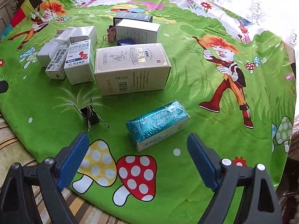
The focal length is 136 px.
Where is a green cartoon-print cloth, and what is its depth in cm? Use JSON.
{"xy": [191, 90], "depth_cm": 20.6}
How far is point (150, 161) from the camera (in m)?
0.149
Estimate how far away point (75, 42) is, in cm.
22.7
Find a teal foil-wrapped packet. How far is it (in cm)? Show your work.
Pixel: (156, 125)
Edge pixels: (131, 137), (186, 111)
Span in the image = √((186 - 131)² + (137 - 111)²) = 61 px
Physical span ≈ 7.0 cm
Depth = focal length × physical span / span in the image = 136 × 7.0 / 61 = 15.6 cm
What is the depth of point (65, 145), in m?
0.153
